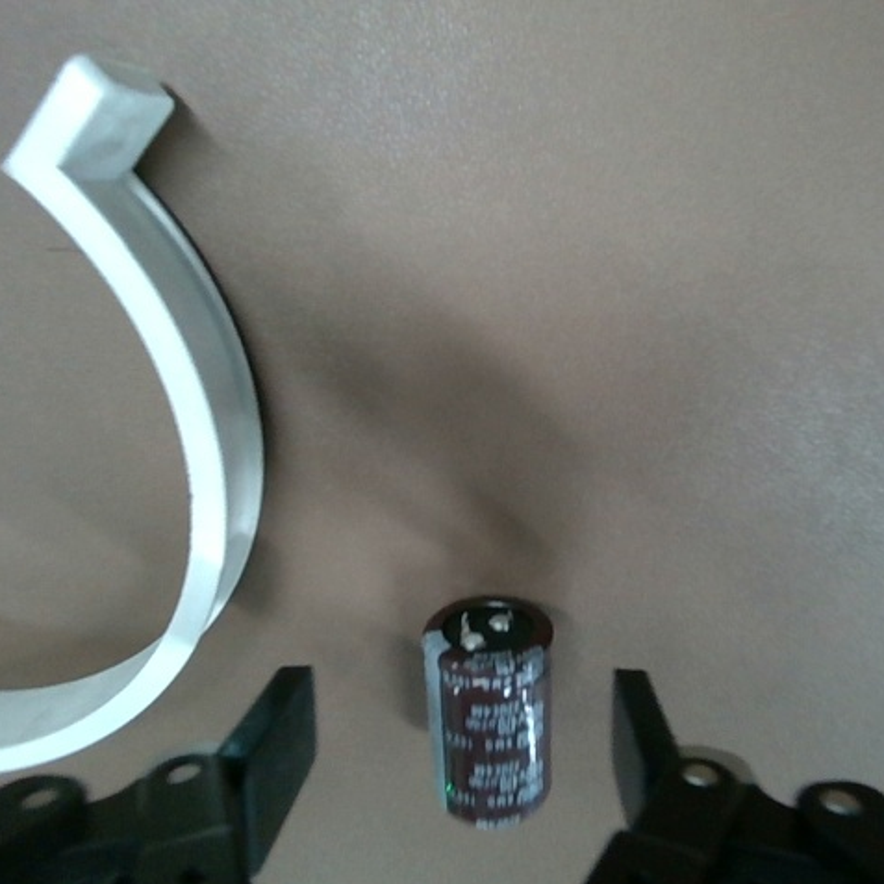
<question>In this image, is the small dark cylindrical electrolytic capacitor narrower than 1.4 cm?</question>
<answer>Nope.</answer>
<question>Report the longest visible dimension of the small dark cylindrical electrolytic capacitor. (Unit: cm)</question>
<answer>5.4 cm.</answer>
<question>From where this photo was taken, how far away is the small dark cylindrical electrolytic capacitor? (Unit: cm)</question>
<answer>15.9 cm.</answer>
